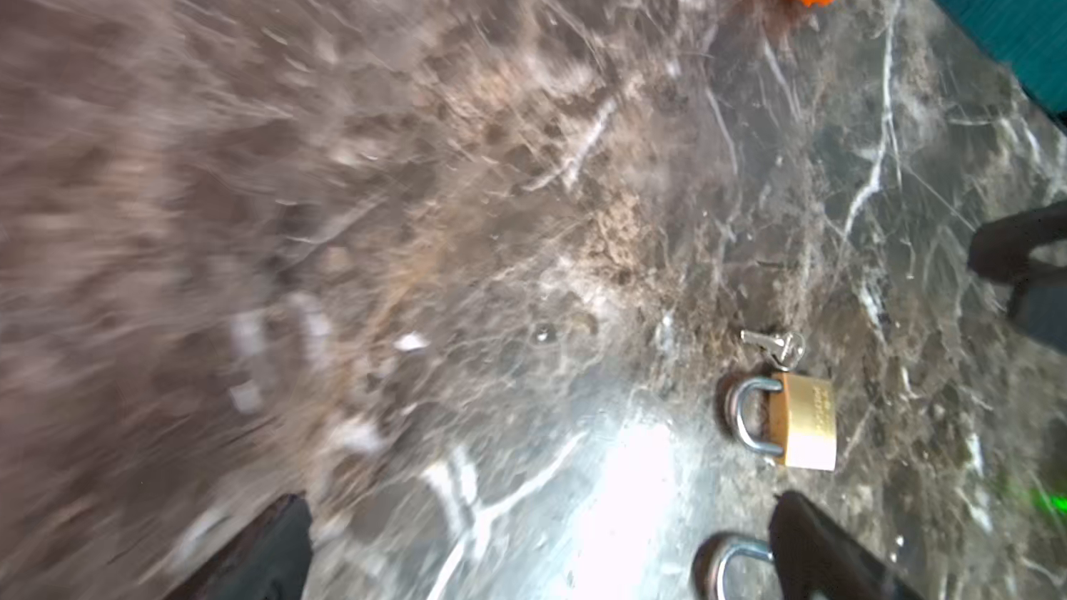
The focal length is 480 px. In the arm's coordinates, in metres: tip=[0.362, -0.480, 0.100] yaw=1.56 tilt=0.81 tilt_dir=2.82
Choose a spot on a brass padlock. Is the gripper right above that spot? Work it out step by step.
Brass padlock: pixel (799, 441)
Spot straight below the gripper: (462, 471)
Gap right in the picture ≈ 0.139 m
Gap up in the picture ≈ 0.006 m
Picture right, in the arm's axes = (cos(yaw), sin(yaw)) = (cos(1.56), sin(1.56)) = (0.011, 1.000)
Picture up, in the arm's axes = (-sin(yaw), cos(yaw)) = (-1.000, 0.011)
Move = gap right × picture right + gap up × picture up = 0.139 × (0.011, 1.000) + 0.006 × (-1.000, 0.011) = (-0.004, 0.139) m
Goal = tip + move = (0.362, -0.480) + (-0.004, 0.139) = (0.358, -0.341) m
Length of the move = √((-0.004)² + 0.139²) = 0.139 m
Lined up (within 0.02 m)? 0.139 ≥ 0.02, so no
